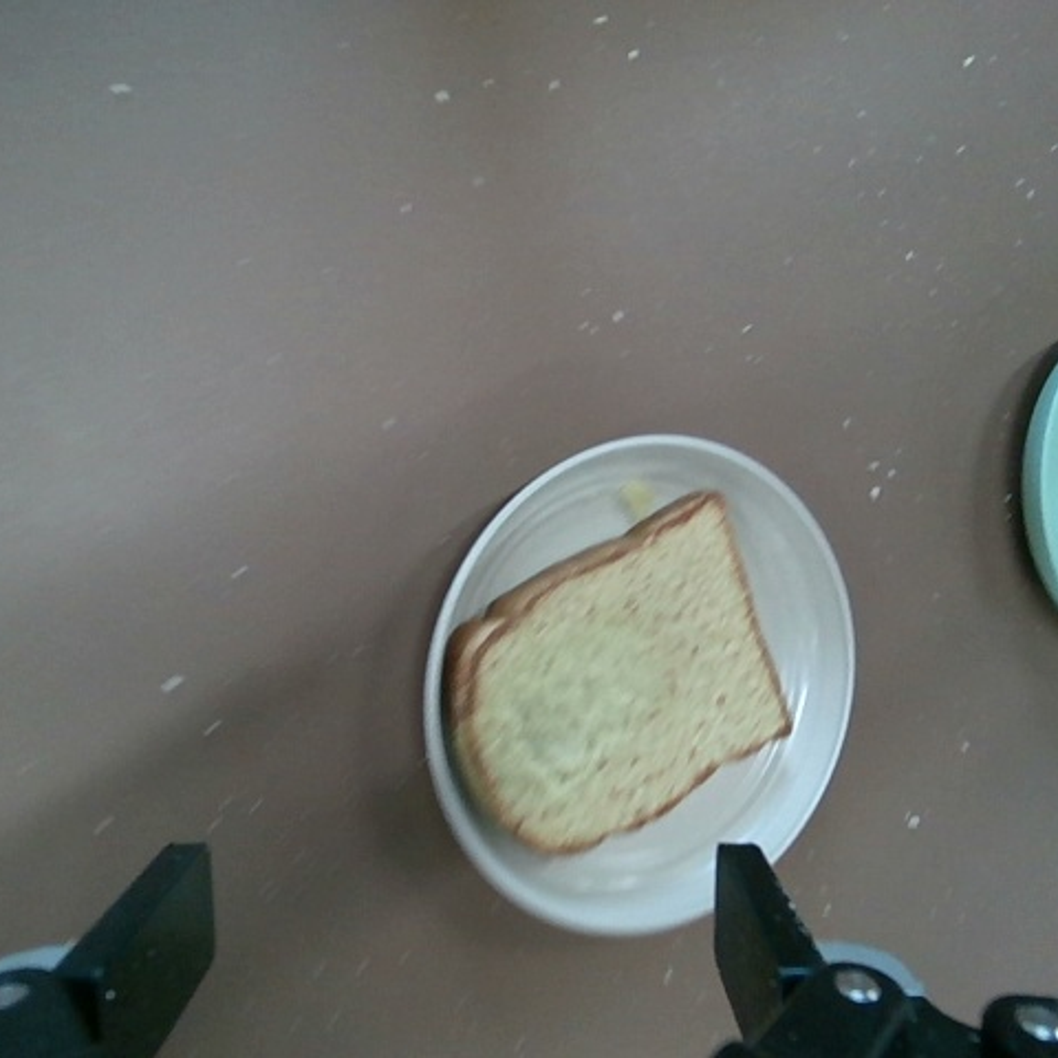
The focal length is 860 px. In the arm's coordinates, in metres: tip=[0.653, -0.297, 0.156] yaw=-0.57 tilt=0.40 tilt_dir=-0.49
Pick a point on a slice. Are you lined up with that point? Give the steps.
Slice: pixel (613, 702)
Where the gripper would land: (322, 688)
Offset right in the image ≈ 0.109 m
Offset up in the image ≈ -0.012 m
Image right, in the arm's axes = (cos(yaw), sin(yaw)) = (cos(-0.57), sin(-0.57)) = (0.842, -0.540)
Image up, in the arm's axes = (-sin(yaw), cos(yaw)) = (0.540, 0.842)
Move = offset right · image right + offset up · image up = 0.109 · (0.842, -0.540) + (-0.012) · (0.540, 0.842) = (0.085, -0.069) m
Target = tip + move = (0.653, -0.297) + (0.085, -0.069) = (0.738, -0.366) m
Length of the move = √(0.085² + (-0.069)²) = 0.109 m
Lined up (within 0.02 m)? 0.109 ≥ 0.02, so no
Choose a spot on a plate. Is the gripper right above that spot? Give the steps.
Plate: pixel (803, 598)
Where the gripper would land: (322, 688)
Offset right in the image ≈ 0.210 m
Offset up in the image ≈ 0.021 m
Image right, in the arm's axes = (cos(yaw), sin(yaw)) = (cos(-0.57), sin(-0.57)) = (0.842, -0.540)
Image up, in the arm's axes = (-sin(yaw), cos(yaw)) = (0.540, 0.842)
Move = offset right · image right + offset up · image up = 0.210 · (0.842, -0.540) + 0.021 · (0.540, 0.842) = (0.188, -0.096) m
Target = tip + move = (0.653, -0.297) + (0.188, -0.096) = (0.841, -0.393) m
Length of the move = √(0.188² + (-0.096)²) = 0.211 m
Lined up (within 0.02 m)? 0.211 ≥ 0.02, so no
